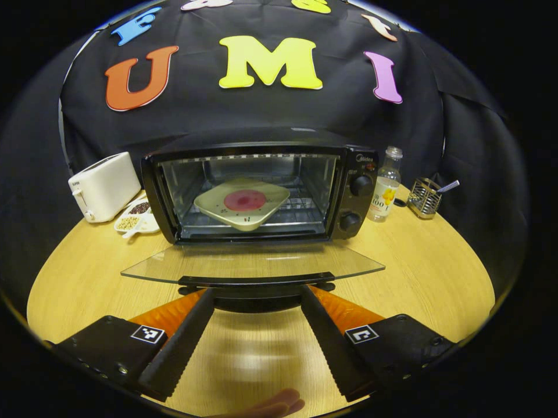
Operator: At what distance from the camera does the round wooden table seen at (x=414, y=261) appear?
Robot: 27.9 cm.
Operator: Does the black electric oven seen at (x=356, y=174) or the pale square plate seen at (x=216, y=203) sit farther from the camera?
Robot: The pale square plate.
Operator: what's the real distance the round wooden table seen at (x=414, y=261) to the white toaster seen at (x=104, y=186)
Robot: 70.7 cm.
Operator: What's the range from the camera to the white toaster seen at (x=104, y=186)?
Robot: 29.5 cm.
